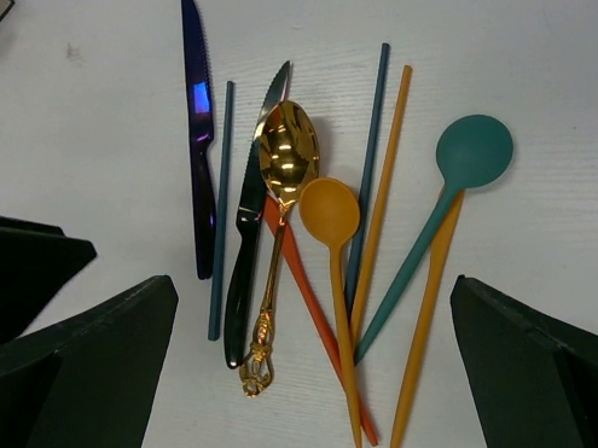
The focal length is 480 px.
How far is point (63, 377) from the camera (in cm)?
8.4
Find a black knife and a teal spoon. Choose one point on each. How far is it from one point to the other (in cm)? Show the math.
Black knife: pixel (197, 64), depth ≈ 34.2 cm
Teal spoon: pixel (474, 155), depth ≈ 27.0 cm
Difference in the image plane ≈ 19.0 cm
Depth difference = 34.2 − 27.0 = 7.2 cm
Total distance = √(difference in the image plane² + depth difference²) = √(19.0² + 7.2²) = 20.3 cm
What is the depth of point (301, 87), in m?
0.316
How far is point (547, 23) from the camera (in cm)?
26.2
